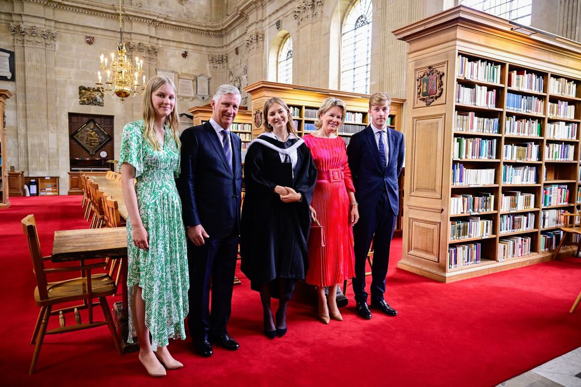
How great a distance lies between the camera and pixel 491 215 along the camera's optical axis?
16.0ft

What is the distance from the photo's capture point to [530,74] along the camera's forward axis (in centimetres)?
490

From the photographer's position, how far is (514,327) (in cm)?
310

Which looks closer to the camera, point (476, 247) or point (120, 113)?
point (476, 247)

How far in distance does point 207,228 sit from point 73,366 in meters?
1.18

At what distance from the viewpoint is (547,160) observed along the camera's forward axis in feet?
17.1

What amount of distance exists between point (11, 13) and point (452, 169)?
16785 millimetres

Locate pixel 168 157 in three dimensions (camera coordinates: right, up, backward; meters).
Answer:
(-0.72, 0.21, -2.27)

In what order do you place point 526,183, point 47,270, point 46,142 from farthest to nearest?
point 46,142 > point 526,183 > point 47,270

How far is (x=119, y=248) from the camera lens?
2.41m

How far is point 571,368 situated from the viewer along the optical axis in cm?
245

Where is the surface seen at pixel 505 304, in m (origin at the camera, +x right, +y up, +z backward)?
(2.01, -1.04, -3.60)

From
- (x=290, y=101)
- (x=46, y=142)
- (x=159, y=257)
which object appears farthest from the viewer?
(x=46, y=142)

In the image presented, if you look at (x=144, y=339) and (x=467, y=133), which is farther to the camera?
(x=467, y=133)

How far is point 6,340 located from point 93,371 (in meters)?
0.92

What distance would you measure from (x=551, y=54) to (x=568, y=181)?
1774 millimetres

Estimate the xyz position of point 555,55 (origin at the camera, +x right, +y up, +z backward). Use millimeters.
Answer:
(3498, 1815, -5090)

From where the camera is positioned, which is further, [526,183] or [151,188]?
[526,183]

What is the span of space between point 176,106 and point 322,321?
198 cm

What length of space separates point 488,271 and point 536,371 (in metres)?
2.36

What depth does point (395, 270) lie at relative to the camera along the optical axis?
15.4ft

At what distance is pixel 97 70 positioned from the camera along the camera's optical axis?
51.0ft

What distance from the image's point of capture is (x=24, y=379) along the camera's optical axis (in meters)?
2.24
